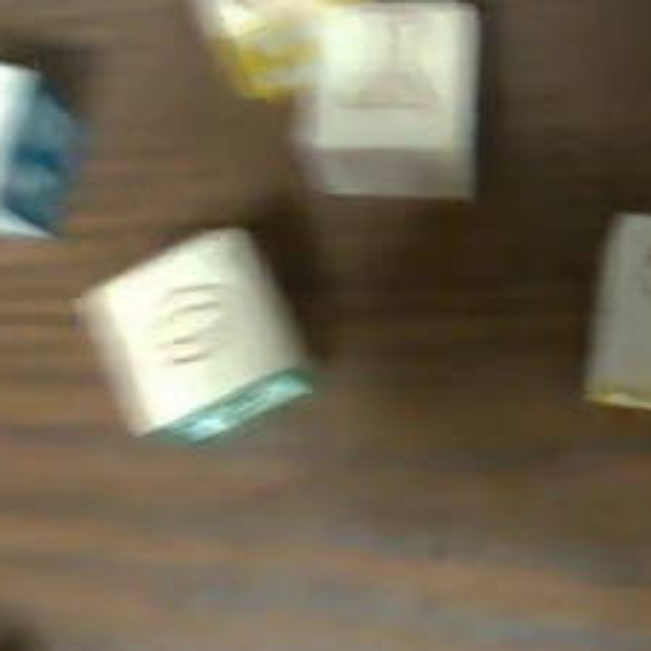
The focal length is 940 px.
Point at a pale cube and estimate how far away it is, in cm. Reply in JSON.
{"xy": [189, 316], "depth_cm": 17.4}
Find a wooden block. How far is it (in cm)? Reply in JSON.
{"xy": [389, 105], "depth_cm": 17.5}
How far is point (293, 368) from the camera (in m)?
0.18
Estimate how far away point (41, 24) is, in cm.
22.5
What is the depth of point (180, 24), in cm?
21.9
